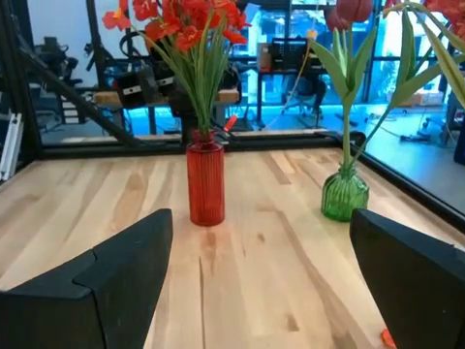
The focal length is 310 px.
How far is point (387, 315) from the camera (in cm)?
8.6
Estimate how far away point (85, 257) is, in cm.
6.9
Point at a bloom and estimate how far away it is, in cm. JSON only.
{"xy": [190, 35], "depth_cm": 33.4}
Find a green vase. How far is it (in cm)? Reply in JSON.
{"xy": [345, 188], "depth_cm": 44.3}
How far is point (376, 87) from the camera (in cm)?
477.0
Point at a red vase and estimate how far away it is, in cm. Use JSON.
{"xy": [205, 150], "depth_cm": 41.4}
